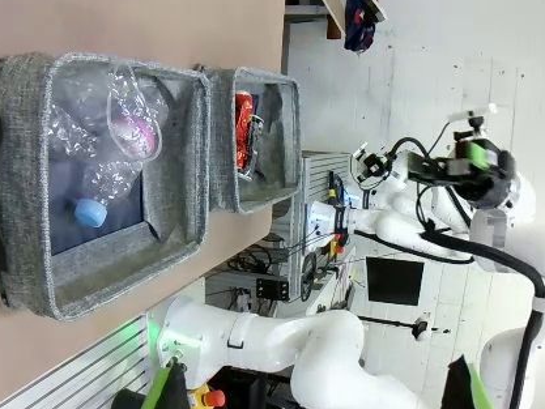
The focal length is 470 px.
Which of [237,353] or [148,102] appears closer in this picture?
[148,102]

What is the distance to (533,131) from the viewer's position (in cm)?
311.4

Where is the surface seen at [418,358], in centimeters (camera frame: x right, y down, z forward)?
(117.8, 122.6, 355.2)

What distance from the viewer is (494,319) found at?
3.30 m

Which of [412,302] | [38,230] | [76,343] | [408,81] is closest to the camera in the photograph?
[38,230]

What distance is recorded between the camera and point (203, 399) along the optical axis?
0.98 m

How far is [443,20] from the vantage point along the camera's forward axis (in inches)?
130.05

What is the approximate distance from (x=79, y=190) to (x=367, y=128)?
3.31 meters

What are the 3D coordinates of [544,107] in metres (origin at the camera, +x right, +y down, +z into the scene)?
(1.988, -0.758, 3.069)

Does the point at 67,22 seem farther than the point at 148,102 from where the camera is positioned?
No

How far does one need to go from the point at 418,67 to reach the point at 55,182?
11.207 feet

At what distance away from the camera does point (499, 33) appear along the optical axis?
3149 millimetres

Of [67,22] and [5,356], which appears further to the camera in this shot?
[67,22]

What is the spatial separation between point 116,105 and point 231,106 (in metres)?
0.19

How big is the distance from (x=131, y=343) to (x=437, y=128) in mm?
3080

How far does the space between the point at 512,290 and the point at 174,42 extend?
3.37 m

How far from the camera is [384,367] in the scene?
366.2cm

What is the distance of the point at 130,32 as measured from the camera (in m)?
0.53

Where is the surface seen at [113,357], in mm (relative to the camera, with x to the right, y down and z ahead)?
(-290, 270, 792)

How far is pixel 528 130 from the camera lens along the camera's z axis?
313.0 cm

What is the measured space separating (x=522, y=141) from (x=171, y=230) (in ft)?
10.67

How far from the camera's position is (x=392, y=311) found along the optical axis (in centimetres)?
339.8

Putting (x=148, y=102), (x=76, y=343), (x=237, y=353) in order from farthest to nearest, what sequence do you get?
(x=237, y=353) → (x=148, y=102) → (x=76, y=343)
